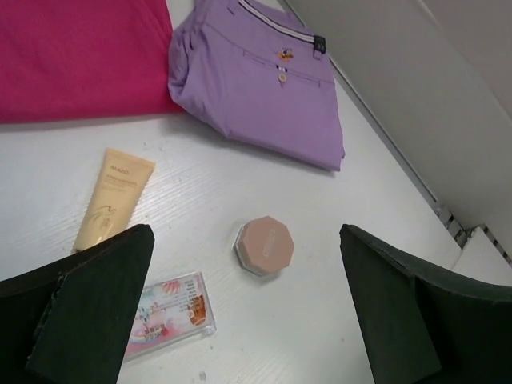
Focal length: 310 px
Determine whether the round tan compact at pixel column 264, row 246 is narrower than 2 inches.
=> no
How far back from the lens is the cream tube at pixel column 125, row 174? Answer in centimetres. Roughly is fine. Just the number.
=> 33
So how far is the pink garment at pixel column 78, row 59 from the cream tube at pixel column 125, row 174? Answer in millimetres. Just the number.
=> 136
